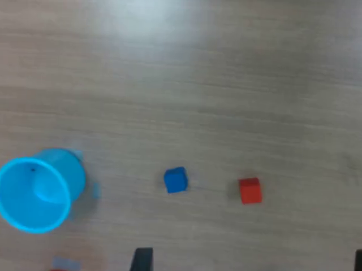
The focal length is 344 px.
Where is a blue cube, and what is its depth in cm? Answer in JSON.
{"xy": [176, 181], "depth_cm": 45.6}
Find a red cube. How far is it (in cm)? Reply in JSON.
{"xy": [250, 189], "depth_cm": 44.8}
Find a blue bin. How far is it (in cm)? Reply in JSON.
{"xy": [36, 189], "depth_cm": 49.9}
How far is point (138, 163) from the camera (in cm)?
48.3
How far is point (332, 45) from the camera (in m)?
0.426
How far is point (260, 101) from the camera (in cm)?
44.8
